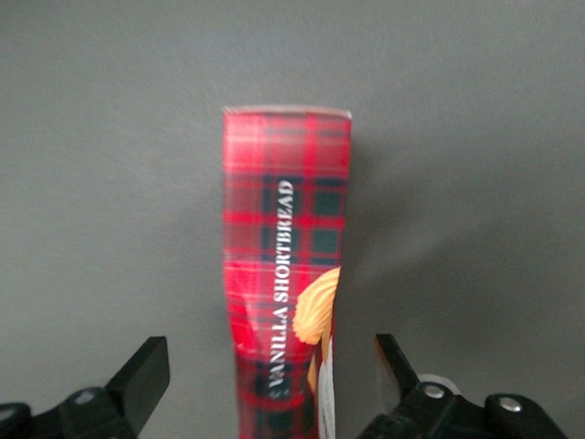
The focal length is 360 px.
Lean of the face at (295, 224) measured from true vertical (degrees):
86 degrees
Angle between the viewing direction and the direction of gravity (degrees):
8 degrees
